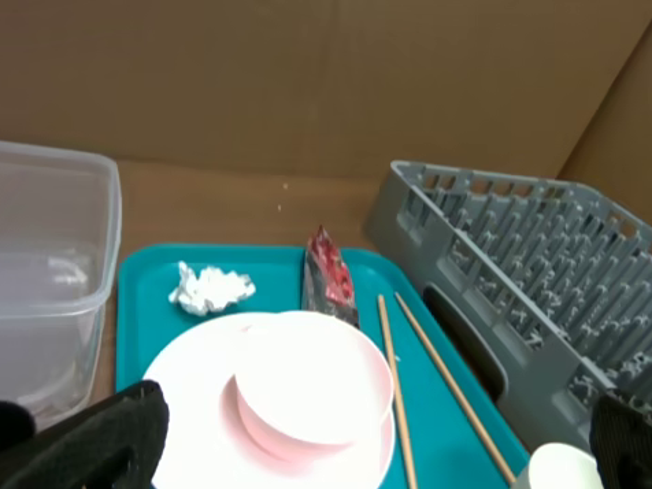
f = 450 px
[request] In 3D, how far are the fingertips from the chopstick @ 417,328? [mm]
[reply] Approximately 393 mm
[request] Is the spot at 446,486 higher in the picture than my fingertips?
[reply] No
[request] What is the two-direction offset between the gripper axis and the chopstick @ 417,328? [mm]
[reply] Right: 39 mm, then down: 218 mm
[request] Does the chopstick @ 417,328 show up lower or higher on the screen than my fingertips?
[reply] Higher
